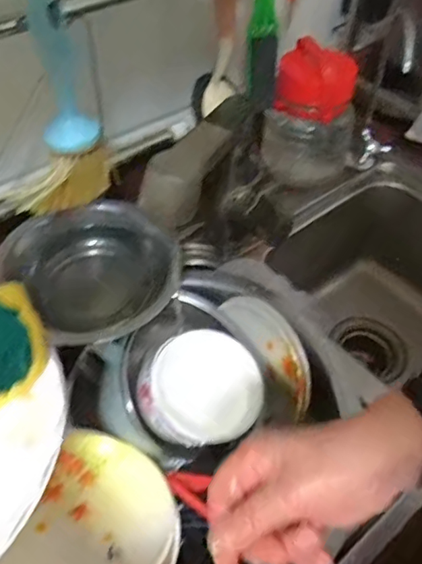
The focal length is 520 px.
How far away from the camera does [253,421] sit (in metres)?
0.554

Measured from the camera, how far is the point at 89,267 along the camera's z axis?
1.969 feet

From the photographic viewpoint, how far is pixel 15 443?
1.020 feet

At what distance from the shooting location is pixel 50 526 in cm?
45.0

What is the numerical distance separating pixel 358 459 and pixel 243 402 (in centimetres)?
25.3

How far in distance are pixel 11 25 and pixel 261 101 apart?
34.1 centimetres

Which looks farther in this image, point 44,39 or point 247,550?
point 44,39

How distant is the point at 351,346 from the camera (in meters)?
0.814

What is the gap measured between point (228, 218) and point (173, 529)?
320 mm

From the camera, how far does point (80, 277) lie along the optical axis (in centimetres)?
59.3

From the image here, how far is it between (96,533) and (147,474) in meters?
0.064

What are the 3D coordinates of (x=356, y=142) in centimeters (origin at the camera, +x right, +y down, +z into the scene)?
(22.0, -21.1, 77.7)

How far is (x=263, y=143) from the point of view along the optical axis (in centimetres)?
70.0

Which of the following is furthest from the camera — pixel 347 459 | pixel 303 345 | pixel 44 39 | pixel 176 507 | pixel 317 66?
pixel 317 66

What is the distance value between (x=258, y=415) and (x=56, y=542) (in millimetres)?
220

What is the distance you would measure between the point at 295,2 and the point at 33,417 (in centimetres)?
55.5

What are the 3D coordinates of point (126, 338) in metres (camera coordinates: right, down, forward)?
(-0.083, 0.054, 0.523)

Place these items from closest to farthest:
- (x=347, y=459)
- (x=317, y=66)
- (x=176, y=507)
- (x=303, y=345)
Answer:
(x=347, y=459)
(x=176, y=507)
(x=303, y=345)
(x=317, y=66)

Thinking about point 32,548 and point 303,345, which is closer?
point 32,548

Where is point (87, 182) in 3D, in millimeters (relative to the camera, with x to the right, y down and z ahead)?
(-124, -101, 523)

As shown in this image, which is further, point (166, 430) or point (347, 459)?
point (166, 430)

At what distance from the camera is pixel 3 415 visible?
1.048ft

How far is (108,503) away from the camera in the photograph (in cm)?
48.1
